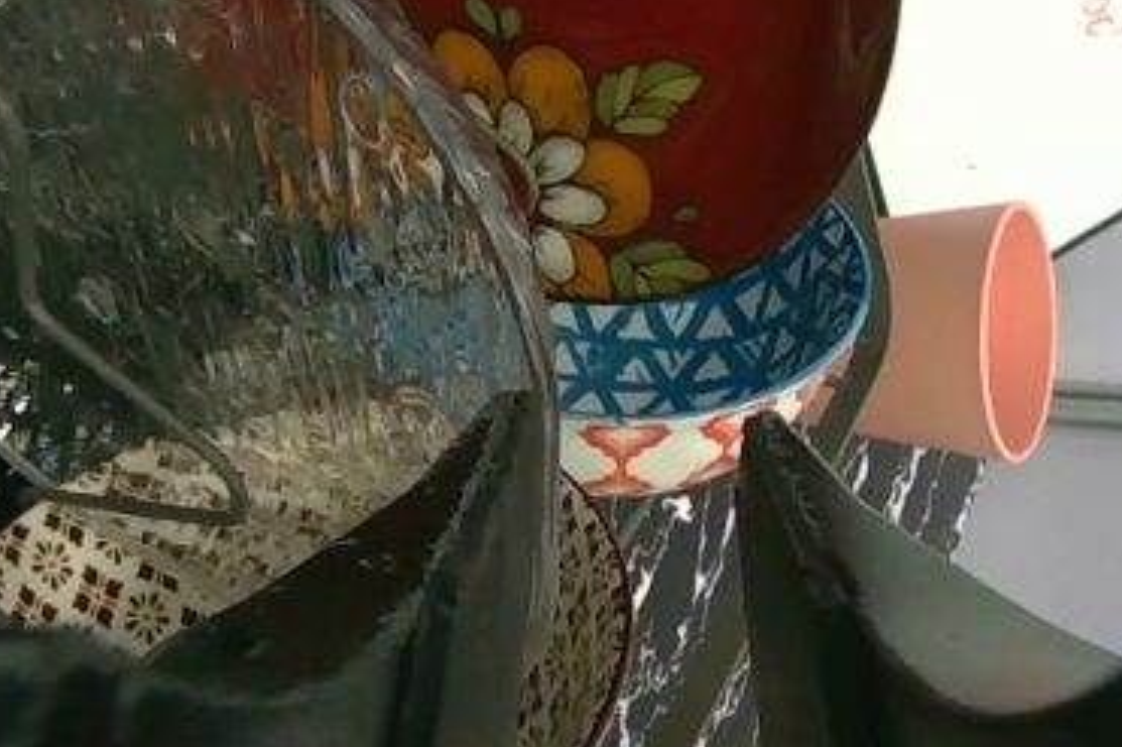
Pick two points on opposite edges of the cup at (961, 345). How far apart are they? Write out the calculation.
Real span ≈ 7.8 cm
Edge pixels: (949, 448), (979, 208)
Apparent span = √((979 - 949)² + (448 - 208)²) = 242 px
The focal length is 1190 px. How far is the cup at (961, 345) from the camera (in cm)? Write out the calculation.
Distance from the camera = focal length · real span / apparent span = 1190 · 7.8 / 242 = 38.4 cm
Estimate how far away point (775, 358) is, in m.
0.24
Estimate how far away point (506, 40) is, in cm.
23.8
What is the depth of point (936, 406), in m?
0.38
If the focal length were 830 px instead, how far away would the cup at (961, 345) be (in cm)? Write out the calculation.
Distance from the camera = focal length · real span / apparent span = 830 · 7.8 / 242 = 26.8 cm
